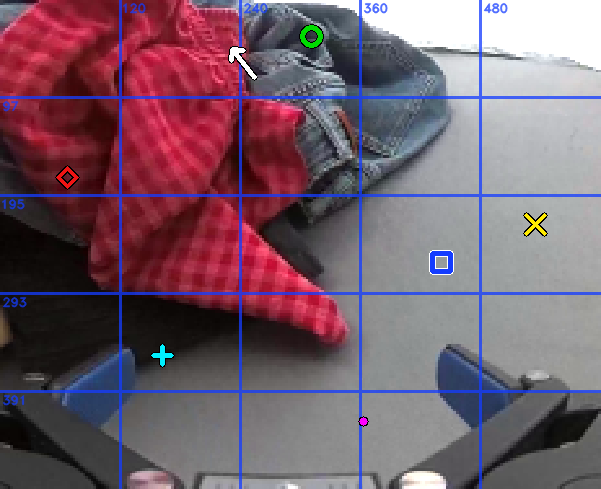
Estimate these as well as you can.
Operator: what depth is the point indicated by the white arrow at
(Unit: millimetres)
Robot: 360
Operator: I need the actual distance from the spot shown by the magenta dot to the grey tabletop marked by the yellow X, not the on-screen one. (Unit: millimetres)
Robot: 218
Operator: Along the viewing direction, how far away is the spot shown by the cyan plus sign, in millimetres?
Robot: 320
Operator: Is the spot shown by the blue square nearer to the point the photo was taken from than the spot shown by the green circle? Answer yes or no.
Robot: Yes.
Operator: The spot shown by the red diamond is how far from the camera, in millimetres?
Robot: 257
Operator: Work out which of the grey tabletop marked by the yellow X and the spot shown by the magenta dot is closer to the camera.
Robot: spot shown by the magenta dot
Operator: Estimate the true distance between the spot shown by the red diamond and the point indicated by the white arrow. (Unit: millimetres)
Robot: 182
